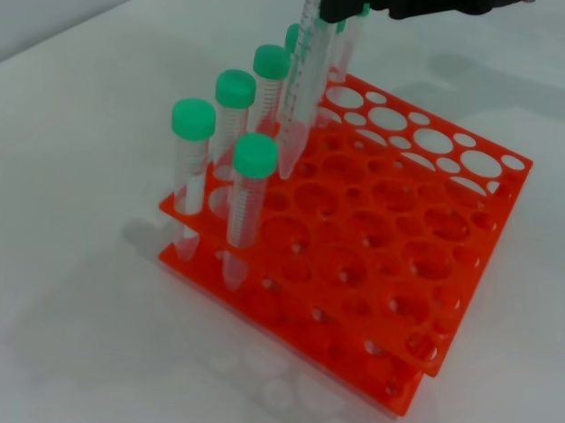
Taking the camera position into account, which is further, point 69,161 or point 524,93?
point 524,93

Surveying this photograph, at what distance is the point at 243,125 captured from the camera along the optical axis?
296 mm

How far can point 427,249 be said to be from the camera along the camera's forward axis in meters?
0.32

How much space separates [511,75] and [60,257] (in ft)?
1.54

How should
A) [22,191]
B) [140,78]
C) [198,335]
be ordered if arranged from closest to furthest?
[198,335] → [22,191] → [140,78]

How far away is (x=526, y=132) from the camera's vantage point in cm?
50.2

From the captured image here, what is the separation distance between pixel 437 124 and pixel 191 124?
0.21 m

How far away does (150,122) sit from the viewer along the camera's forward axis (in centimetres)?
41.8

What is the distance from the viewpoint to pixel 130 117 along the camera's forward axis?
0.42 meters

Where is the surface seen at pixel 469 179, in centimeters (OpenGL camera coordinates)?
(12.3, 2.1, -36.4)

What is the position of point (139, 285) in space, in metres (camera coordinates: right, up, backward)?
(-0.083, -0.043, -0.317)

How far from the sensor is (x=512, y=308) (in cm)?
35.7

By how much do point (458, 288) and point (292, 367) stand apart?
0.324 feet

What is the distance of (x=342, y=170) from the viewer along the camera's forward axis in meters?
0.36

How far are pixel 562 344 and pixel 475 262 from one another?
9.0cm

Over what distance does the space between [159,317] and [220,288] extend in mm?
37

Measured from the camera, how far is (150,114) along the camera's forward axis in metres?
0.42

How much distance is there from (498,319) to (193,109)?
23.1 cm

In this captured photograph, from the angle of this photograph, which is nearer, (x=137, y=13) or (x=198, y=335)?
(x=198, y=335)

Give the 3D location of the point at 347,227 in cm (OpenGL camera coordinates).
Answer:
(3.9, -1.0, -32.5)

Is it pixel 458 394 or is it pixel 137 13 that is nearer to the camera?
pixel 458 394

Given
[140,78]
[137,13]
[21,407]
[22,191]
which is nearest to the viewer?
[21,407]

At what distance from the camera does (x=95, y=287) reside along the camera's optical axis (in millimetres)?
312
